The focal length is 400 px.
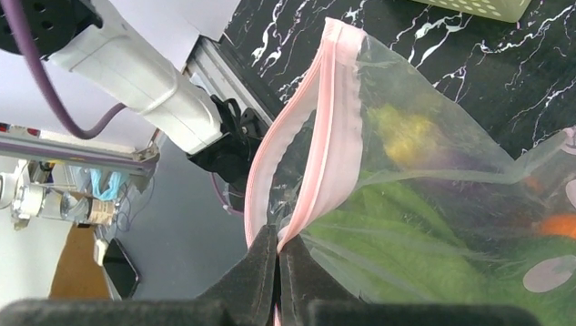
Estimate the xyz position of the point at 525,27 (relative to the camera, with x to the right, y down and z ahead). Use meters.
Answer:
(0.226, -0.128, 0.381)

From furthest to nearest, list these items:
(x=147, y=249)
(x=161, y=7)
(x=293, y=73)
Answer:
(x=147, y=249), (x=161, y=7), (x=293, y=73)

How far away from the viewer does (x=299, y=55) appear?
585 mm

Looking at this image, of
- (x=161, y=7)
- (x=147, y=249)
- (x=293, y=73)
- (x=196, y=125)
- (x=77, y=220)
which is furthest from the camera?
(x=77, y=220)

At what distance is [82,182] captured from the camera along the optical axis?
86.0cm

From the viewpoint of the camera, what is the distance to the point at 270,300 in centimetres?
8.0

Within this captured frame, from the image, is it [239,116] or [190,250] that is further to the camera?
[190,250]

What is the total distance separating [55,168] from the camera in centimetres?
124.3

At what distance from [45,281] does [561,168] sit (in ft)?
8.534

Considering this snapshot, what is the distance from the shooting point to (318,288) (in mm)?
86

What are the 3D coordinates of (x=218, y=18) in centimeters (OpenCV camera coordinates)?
(-12.8, -26.6, 73.8)

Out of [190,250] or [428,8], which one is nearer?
[428,8]

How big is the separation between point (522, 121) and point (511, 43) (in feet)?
0.260

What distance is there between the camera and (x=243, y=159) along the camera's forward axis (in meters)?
0.499

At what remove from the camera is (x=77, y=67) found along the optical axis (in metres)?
0.326

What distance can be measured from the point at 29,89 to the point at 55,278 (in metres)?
0.782

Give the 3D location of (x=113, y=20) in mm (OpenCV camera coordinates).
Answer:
(-143, -116, 325)

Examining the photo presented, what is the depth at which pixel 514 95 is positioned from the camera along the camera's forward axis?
0.377 metres

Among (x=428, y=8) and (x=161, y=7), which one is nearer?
(x=428, y=8)

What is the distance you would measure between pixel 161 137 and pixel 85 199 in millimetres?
237

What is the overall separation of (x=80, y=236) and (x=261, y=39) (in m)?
0.875

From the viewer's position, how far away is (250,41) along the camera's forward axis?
2.197 feet

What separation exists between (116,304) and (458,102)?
433mm
